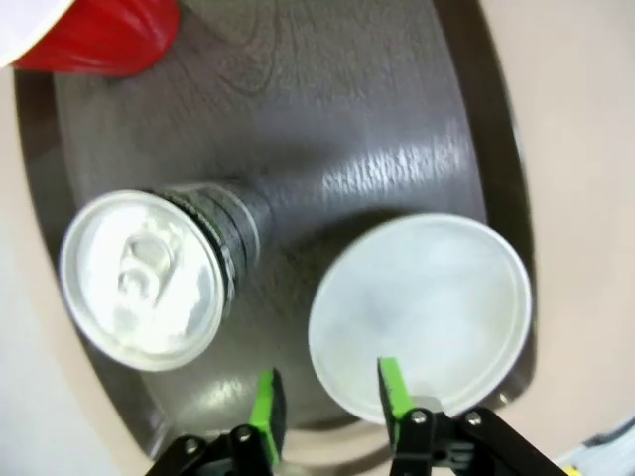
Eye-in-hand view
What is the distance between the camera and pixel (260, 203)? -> Approximately 18.5 centimetres.
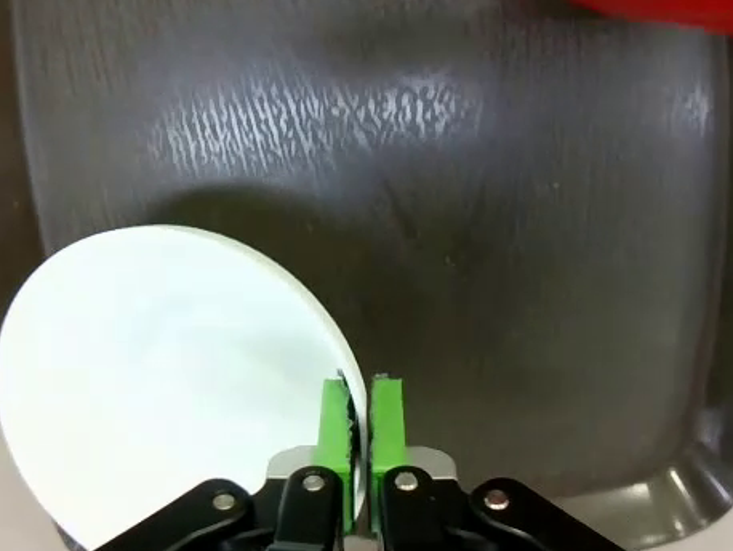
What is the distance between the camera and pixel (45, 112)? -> Approximately 17.2 centimetres.
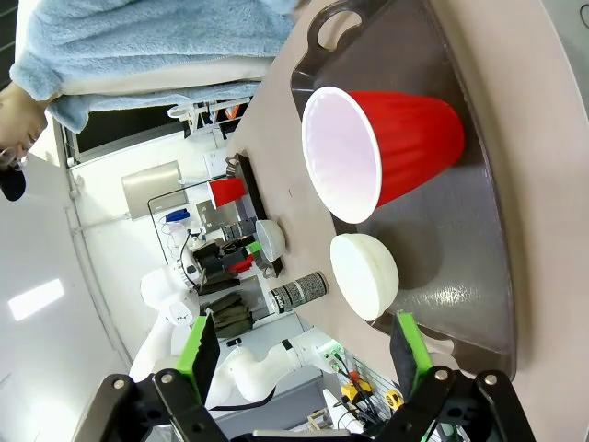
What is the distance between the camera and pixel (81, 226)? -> Approximately 391.9 centimetres.
